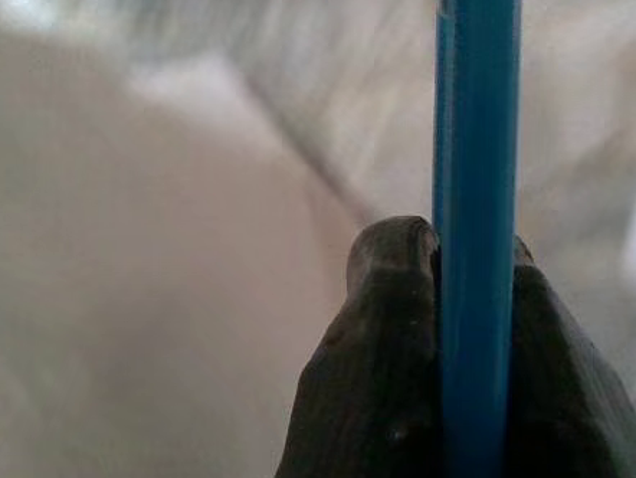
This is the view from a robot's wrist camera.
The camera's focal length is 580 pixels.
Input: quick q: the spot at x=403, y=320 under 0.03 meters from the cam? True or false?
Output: False.
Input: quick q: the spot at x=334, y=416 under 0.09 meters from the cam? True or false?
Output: True.
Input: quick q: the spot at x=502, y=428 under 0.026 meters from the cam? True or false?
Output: False.
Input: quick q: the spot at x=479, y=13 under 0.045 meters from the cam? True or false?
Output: False.
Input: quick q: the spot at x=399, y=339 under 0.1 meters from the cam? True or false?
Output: True.
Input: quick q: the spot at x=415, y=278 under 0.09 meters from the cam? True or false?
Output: True.
